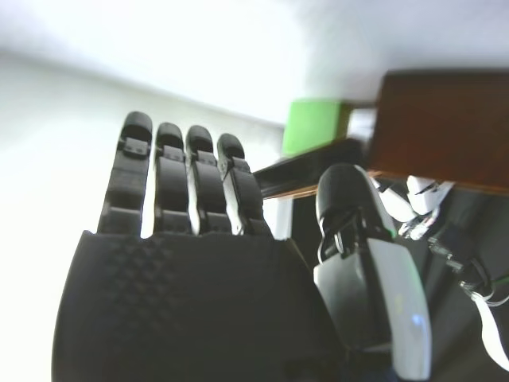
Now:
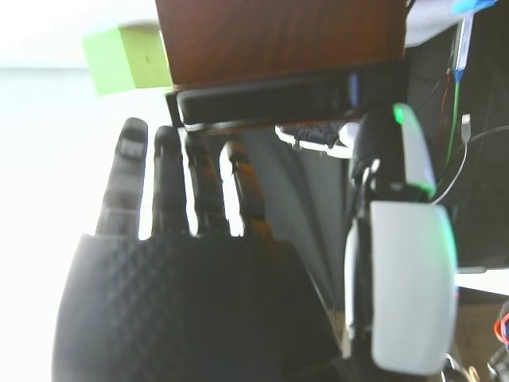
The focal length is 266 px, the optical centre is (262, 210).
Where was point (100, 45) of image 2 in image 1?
[306, 110]
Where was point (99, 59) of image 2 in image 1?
[300, 120]
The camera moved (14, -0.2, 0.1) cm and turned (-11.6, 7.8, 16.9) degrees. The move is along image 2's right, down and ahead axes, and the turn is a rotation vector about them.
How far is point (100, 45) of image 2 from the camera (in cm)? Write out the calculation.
Match in image 1: (306, 110)
Lens distortion: too large to triangulate
Estimated depth ~ 27.5 cm
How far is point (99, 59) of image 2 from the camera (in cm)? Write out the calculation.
Match in image 1: (300, 120)
Lens distortion: small
With the camera's turn undone = (300, 120) rotated by (11.6, -7.8, -16.9) degrees = (227, 53)
Shift in x = 227 - 99 = 128 px
Pixels from centre = 227 - 262 = -35 px
Depth = (focal length * move right - pixels from centre * move ahead) / shift = (266 * 14 - (-35) * 0.1) / 128 = (3724 - (-3.5)) / 128 = 3727.5 / 128 = 29.1 cm
